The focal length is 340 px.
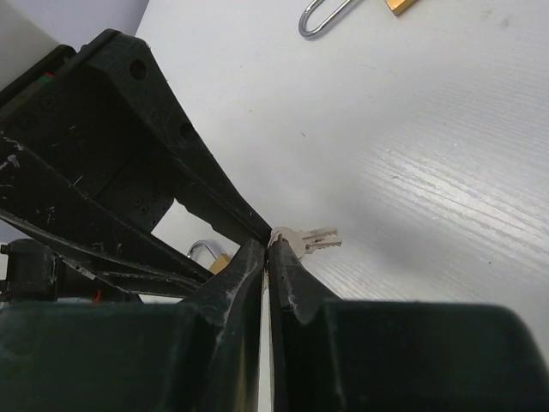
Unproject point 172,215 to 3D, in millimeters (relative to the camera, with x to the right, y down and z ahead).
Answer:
(-136, 17, 459)

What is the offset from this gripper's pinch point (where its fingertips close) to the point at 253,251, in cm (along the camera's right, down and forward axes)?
(-0.4, -0.2, -2.9)

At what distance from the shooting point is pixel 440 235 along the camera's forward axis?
9.61 inches

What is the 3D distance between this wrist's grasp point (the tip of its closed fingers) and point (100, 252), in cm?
6.7

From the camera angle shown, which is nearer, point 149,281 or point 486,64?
point 149,281

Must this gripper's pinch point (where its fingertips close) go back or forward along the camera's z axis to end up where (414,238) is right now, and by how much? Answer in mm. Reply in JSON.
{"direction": "forward", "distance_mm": 106}

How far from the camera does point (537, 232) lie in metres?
0.21

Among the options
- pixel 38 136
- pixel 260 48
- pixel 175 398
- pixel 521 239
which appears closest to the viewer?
pixel 175 398

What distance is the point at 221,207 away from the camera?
6.20 inches

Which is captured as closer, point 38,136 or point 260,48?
point 38,136

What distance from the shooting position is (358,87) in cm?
31.1

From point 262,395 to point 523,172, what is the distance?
0.28 m

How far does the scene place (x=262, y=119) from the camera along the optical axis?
1.261 ft

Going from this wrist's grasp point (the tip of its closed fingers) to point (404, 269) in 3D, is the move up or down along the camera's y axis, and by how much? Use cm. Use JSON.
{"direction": "down", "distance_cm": 3.2}

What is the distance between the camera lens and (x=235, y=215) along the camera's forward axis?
0.16m

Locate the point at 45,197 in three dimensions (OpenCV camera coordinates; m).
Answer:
(-0.076, -0.002, 0.112)

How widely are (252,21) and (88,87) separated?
1.179ft

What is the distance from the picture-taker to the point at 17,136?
0.366 feet

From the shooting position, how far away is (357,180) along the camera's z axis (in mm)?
294

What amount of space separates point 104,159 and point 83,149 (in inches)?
0.42

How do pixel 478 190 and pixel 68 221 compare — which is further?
pixel 478 190

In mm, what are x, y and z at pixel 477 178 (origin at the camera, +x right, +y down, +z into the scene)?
(145, -18, 236)

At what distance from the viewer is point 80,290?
0.51 meters

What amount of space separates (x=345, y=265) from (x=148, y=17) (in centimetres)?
60.8

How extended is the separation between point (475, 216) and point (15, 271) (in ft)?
1.70

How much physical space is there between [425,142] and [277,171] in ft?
0.48

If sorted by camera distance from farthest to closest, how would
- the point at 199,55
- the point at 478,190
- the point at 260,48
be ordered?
the point at 199,55 > the point at 260,48 > the point at 478,190
